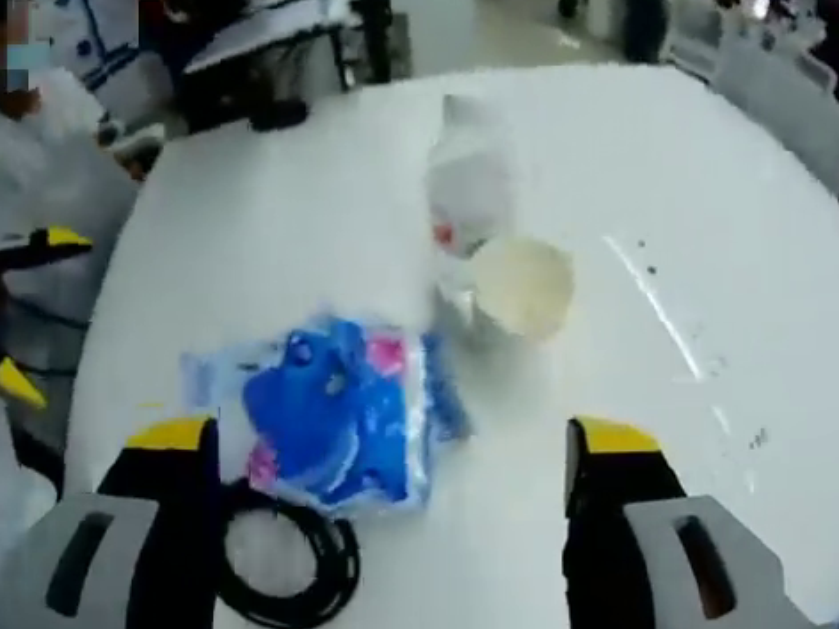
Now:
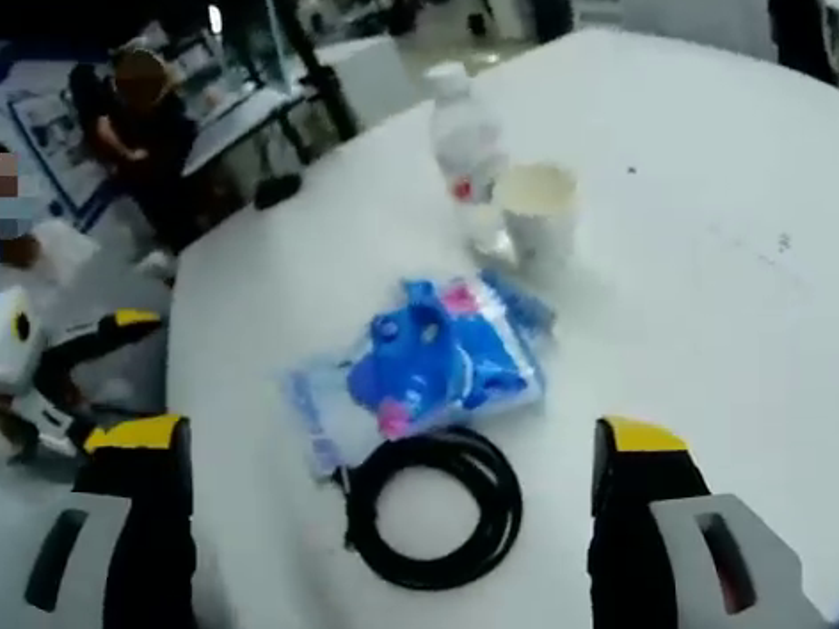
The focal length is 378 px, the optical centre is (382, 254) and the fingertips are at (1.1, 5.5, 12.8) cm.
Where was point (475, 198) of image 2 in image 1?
[454, 249]
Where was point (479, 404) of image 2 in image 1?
[346, 497]
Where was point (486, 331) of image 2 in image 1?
[396, 407]
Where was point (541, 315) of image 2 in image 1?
[458, 424]
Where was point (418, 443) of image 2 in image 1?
[275, 502]
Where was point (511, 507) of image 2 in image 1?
[341, 587]
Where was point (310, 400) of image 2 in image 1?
[204, 393]
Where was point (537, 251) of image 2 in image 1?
[492, 345]
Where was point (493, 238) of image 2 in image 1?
[458, 295]
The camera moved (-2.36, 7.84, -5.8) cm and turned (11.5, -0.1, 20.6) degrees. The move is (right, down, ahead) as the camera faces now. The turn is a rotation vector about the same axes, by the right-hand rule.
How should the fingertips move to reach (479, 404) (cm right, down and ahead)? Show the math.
Same point in image 1: (346, 497)
Lens distortion: too large to triangulate
Estimated depth ≈ 20.3 cm
Right of the camera ≈ 5.6 cm
Down from the camera ≈ 8.8 cm
Offset = (right, down, depth) − fingertips = (5.6, 8.8, 20.3) − (1.1, 5.5, 12.8) = (4.5, 3.3, 7.5) cm
Between the fingers? no
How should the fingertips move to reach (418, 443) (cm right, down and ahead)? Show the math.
Same point in image 1: (275, 502)
Lens distortion: too large to triangulate
Estimated depth ≈ 22.3 cm
Right of the camera ≈ 2.4 cm
Down from the camera ≈ 12.3 cm
Offset = (right, down, depth) − fingertips = (2.4, 12.3, 22.3) − (1.1, 5.5, 12.8) = (1.3, 6.8, 9.5) cm
Between the fingers? no
